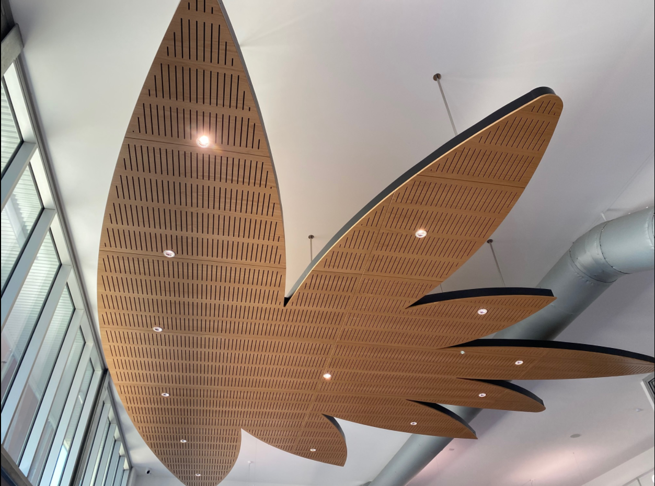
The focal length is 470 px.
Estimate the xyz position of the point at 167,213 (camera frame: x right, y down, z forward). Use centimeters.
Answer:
(-177, -33, 516)

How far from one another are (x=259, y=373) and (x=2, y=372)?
3.49m

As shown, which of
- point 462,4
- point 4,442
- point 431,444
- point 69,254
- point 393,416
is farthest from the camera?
point 431,444

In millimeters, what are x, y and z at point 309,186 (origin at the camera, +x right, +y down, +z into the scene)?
(-265, -823, 6797)

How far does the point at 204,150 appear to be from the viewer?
181 inches

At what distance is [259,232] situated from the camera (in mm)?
5414

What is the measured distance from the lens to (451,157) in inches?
185

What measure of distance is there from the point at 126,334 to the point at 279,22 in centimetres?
474

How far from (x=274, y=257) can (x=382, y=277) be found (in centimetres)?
144

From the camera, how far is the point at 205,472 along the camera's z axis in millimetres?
10898

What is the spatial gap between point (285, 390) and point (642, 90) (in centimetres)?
678

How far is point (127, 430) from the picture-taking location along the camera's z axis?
1264 cm

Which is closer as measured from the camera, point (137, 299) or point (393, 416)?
point (137, 299)

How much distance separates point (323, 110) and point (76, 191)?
387 centimetres

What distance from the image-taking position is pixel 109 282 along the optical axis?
5.99m

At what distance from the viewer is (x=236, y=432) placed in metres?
9.21

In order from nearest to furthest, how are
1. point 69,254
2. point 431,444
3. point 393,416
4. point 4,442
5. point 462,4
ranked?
point 462,4 → point 4,442 → point 69,254 → point 393,416 → point 431,444

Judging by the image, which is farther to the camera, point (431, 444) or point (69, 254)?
point (431, 444)

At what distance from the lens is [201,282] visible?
19.7 ft

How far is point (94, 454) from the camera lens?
10.5 m

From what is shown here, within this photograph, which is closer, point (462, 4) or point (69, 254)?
point (462, 4)

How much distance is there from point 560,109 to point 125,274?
521 centimetres

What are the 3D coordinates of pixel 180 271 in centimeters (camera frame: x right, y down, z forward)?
(-184, 36, 586)
